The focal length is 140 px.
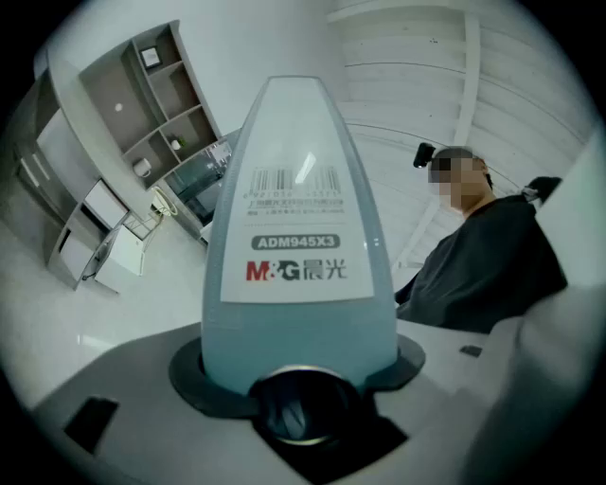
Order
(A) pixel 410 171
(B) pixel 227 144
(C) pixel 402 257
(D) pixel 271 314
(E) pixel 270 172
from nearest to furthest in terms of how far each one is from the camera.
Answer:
(D) pixel 271 314 → (E) pixel 270 172 → (A) pixel 410 171 → (C) pixel 402 257 → (B) pixel 227 144

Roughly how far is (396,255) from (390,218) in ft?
2.827

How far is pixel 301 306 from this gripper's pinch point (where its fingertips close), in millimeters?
64

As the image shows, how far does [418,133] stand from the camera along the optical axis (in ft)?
3.442

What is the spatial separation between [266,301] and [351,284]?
0.035m

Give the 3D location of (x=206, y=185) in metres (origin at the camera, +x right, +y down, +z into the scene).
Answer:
(-2.415, -1.433, 3.071)

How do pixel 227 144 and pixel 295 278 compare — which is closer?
pixel 295 278

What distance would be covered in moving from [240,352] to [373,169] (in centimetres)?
234.1

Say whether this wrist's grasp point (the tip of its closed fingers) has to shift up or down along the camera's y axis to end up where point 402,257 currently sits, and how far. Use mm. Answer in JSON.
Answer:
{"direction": "down", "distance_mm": 215}

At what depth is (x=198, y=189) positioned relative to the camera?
2987 millimetres

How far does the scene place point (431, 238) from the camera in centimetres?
163.6

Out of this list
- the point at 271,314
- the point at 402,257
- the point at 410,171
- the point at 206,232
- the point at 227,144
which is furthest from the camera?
the point at 206,232

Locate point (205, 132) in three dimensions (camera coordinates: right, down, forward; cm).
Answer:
(-70.9, -80.7, 77.3)

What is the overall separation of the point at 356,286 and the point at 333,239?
0.022 metres

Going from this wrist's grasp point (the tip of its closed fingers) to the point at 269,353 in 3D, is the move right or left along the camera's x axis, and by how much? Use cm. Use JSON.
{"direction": "left", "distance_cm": 2.1}

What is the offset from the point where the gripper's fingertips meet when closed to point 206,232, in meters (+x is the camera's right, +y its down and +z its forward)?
(-2.753, -0.323, 3.535)

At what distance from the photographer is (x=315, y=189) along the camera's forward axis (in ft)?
0.225

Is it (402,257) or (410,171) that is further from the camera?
(402,257)

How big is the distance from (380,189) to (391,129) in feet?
2.967

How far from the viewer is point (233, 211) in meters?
0.065

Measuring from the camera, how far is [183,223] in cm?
307.9

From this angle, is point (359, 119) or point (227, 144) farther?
point (227, 144)

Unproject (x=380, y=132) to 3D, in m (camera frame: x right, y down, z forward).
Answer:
(0.947, -1.348, 1.369)

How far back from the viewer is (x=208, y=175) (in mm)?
2962

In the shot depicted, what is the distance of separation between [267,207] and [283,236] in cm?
1.7

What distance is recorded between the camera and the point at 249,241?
0.060m

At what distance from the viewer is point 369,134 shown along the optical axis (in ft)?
4.880
